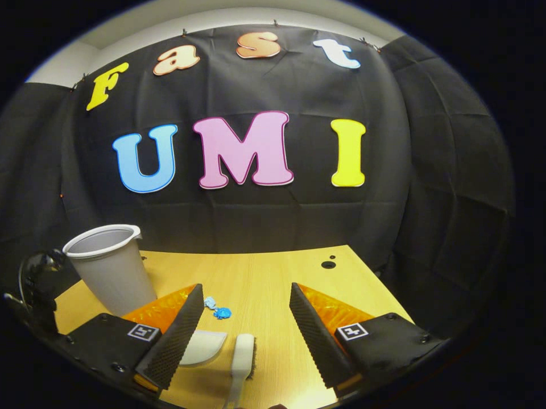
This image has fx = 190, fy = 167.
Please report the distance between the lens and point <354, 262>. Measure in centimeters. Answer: Roughly 66.2 cm
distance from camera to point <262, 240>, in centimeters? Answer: Roughly 75.4 cm
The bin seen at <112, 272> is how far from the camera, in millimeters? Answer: Roughly 257 mm
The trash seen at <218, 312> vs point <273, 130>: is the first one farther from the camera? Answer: Nope
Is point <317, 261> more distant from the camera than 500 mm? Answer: Yep
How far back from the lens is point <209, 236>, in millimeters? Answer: Roughly 725 mm
